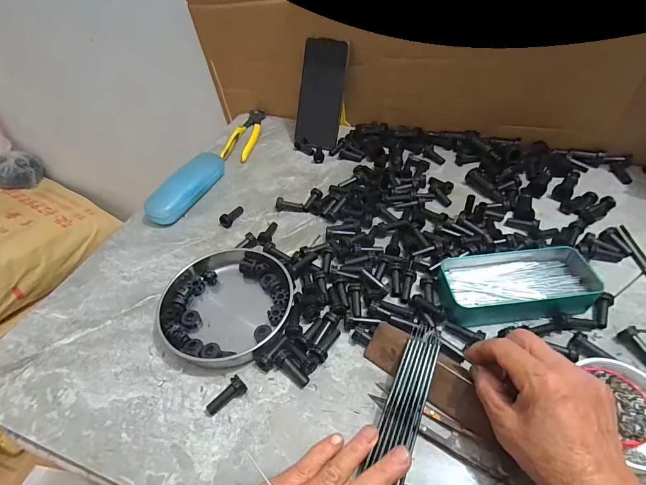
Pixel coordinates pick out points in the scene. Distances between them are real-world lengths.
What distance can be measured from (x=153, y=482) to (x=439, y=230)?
0.398m

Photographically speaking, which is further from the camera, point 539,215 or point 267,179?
point 267,179

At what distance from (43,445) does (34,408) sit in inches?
1.61

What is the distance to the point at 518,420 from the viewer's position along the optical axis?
26.1cm

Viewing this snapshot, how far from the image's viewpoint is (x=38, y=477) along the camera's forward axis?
3.365 ft

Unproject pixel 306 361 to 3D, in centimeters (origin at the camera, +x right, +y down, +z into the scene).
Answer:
(-1.6, 11.3, 35.2)

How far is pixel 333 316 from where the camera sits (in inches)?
15.27

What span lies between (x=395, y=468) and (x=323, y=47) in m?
0.589

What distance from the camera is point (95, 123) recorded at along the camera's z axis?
153.8 cm

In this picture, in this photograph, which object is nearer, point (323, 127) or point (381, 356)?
point (381, 356)

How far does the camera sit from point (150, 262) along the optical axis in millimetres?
481

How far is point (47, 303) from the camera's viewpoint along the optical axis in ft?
1.448

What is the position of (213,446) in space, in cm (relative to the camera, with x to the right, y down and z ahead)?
(-9.5, 17.5, 32.0)

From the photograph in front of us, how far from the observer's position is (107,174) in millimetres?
1623

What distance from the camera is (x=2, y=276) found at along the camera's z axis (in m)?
0.956

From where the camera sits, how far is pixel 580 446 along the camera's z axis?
0.774 ft

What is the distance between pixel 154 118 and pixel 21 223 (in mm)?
806

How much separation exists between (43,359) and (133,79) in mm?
1498

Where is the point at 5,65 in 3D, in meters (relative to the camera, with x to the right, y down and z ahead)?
(-1.071, -0.597, 1.253)

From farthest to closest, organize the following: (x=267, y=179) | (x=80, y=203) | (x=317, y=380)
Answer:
(x=80, y=203), (x=267, y=179), (x=317, y=380)

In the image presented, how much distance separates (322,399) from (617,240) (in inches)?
15.97

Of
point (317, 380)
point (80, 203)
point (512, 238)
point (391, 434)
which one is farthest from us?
point (80, 203)

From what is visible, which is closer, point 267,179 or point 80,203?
point 267,179
